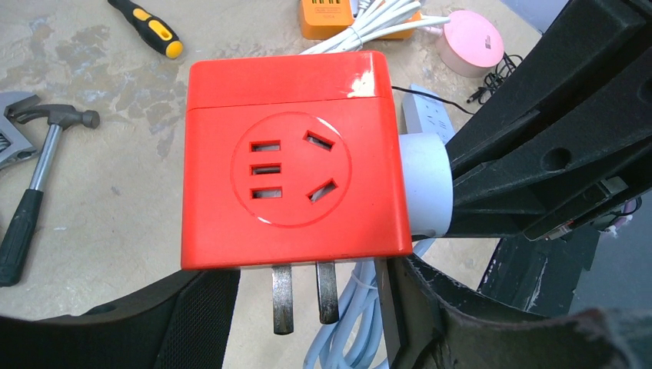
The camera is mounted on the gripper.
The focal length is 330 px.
Question: how far is it the hammer at (x=64, y=117) to the red cube socket at (x=295, y=191)
Answer: Close to 0.337 m.

Question: To pick up the red cube socket, how wide is it across?
Answer: roughly 0.055 m

Question: How far away from the viewer does the red cube socket sit?
Answer: It's roughly 0.082 m from the lens.

